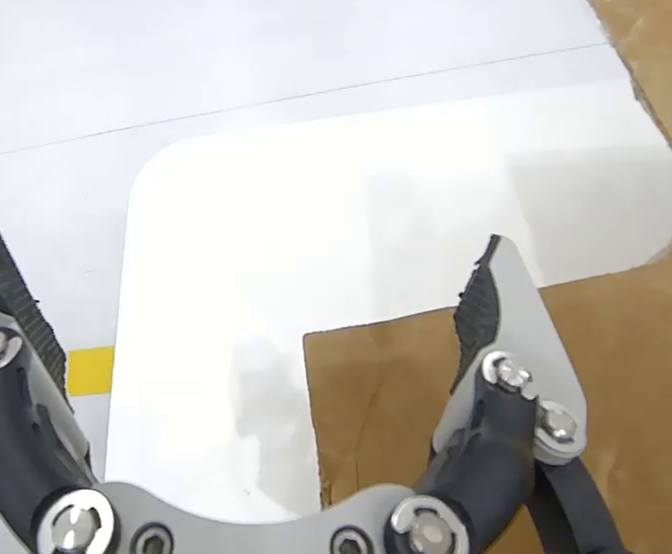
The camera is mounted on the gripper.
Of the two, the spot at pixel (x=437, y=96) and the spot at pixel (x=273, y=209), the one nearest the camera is the spot at pixel (x=273, y=209).
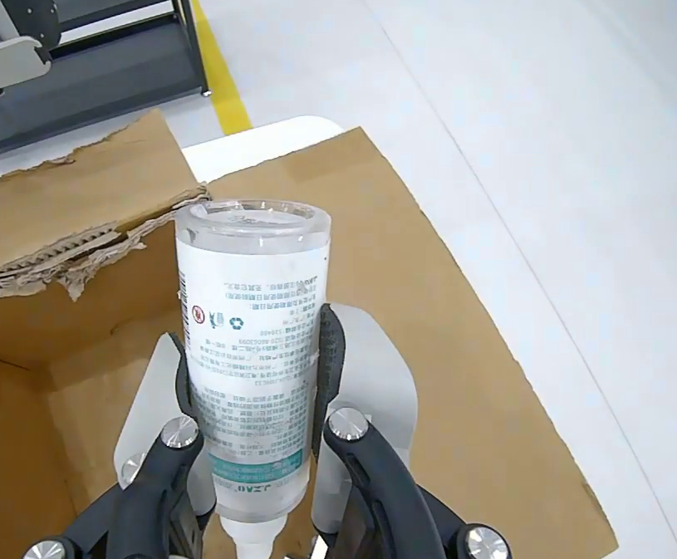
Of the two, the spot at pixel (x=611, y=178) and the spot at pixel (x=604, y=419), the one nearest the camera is the spot at pixel (x=604, y=419).
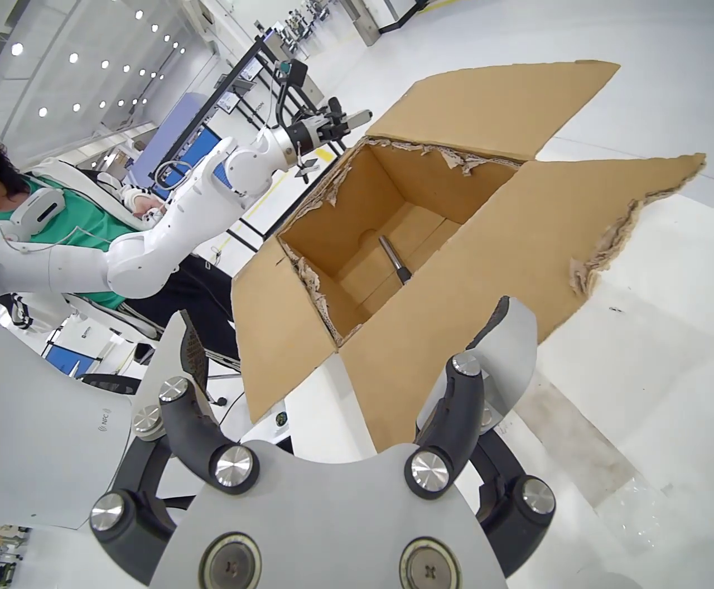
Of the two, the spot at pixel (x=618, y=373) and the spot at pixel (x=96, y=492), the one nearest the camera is the spot at pixel (x=618, y=373).
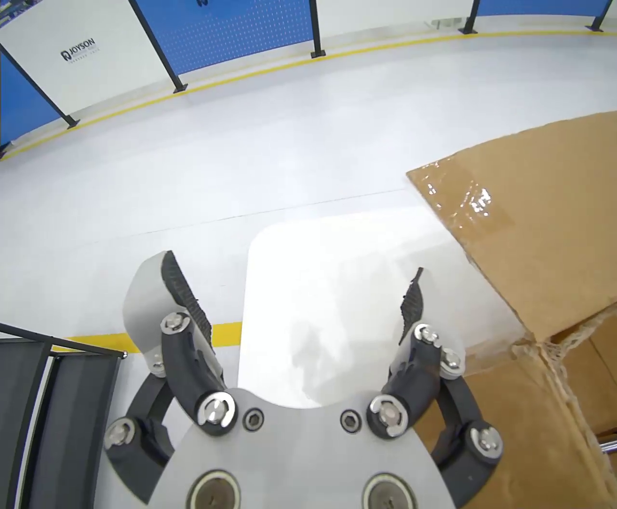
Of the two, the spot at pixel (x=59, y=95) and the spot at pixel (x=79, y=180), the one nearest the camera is the spot at pixel (x=79, y=180).
